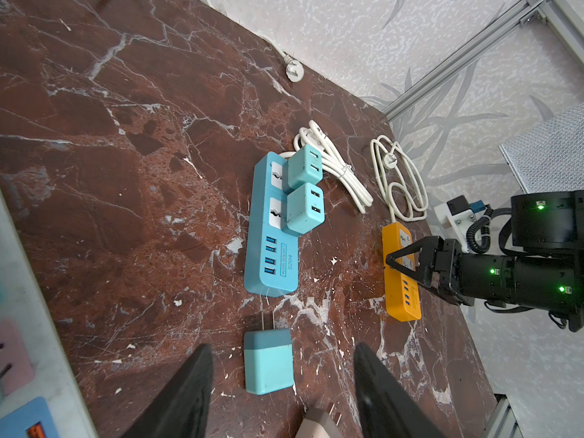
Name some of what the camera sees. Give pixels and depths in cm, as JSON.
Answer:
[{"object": "loose teal plug", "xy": [268, 360], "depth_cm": 21.8}]

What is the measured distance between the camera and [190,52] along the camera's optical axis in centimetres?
32.3

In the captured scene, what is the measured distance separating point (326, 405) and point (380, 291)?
19.4 centimetres

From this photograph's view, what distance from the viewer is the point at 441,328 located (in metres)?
0.50

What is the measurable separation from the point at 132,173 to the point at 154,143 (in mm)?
41

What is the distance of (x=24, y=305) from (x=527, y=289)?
0.45 metres

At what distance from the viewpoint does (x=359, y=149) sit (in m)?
0.55

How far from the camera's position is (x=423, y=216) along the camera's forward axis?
2.058 feet

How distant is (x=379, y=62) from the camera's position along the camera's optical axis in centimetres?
62.2

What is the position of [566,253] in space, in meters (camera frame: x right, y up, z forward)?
(0.298, -0.035, 0.279)

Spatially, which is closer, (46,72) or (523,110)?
(46,72)

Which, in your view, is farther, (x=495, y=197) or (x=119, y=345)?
(x=495, y=197)

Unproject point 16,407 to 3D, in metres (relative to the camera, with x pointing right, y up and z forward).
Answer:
(-0.137, -0.088, 0.118)

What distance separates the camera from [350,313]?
344 millimetres

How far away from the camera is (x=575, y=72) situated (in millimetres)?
517

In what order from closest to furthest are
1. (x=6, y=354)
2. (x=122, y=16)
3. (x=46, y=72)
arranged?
(x=6, y=354)
(x=46, y=72)
(x=122, y=16)

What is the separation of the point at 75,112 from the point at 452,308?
708 millimetres

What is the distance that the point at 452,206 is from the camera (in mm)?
400
